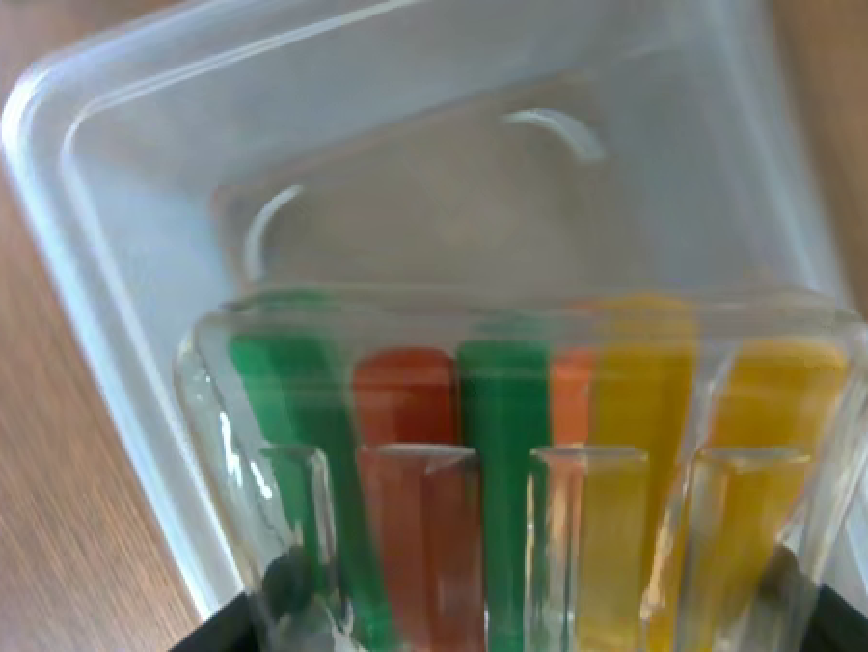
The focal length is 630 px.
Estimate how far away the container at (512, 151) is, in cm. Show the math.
True size ≈ 31.4 cm
Edge pixels: (86, 354), (773, 53)
Size in pixels = sqrt((773 - 86)^2 + (354 - 53)^2) = 750 px
Distance = focal length * true size / size in pixels = 630 * 31.4 / 750 = 26.4 cm
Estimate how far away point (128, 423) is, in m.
0.25
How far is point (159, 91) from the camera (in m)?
0.24
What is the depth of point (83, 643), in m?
0.25
